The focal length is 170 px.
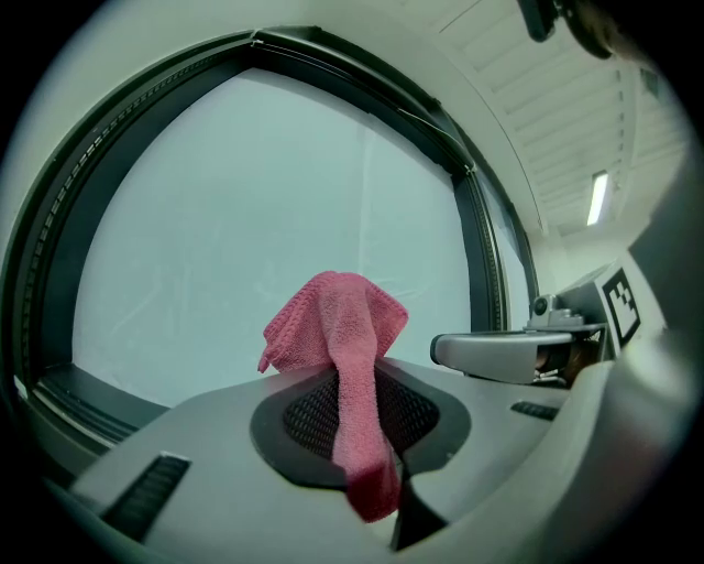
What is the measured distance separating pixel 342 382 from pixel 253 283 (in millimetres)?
154

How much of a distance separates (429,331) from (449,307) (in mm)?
101

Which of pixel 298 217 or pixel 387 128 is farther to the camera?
pixel 387 128

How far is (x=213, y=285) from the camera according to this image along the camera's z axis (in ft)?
0.51

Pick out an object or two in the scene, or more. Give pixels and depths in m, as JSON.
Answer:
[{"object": "cloth", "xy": [336, 331], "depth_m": 0.101}]

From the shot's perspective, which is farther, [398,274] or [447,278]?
[447,278]

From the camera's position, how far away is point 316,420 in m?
0.07

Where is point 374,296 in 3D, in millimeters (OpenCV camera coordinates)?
(14, 12, 116)

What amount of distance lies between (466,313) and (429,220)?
0.923 feet

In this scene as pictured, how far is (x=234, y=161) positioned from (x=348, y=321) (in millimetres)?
283

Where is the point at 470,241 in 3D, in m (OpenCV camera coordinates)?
(0.381, -0.124, 0.476)

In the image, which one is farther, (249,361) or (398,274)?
(398,274)

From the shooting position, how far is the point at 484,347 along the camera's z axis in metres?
0.09

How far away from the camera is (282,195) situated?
0.22 m

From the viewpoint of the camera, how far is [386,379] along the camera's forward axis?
85 millimetres

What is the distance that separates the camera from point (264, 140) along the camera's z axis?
21.5cm

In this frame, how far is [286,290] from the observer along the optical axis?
0.20 meters

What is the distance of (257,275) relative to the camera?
184 mm
